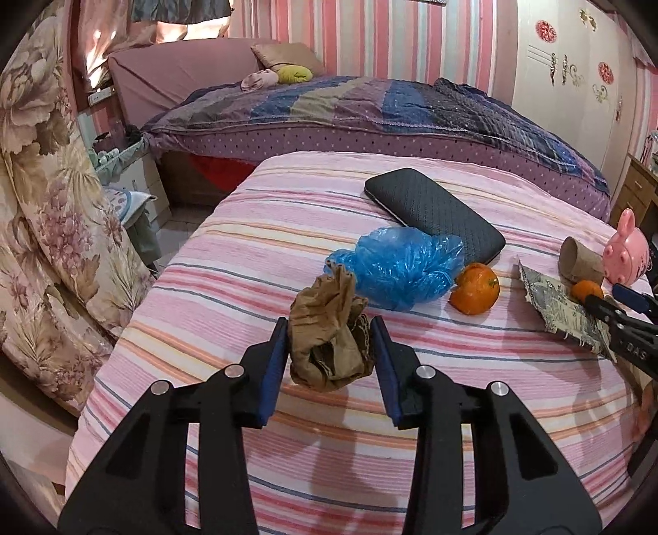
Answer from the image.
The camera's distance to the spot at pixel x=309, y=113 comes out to seventy-three centimetres.
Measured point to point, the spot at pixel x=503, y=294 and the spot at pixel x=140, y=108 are one hundred fifty-eight centimetres apart.
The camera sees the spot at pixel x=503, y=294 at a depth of eighteen centimetres.
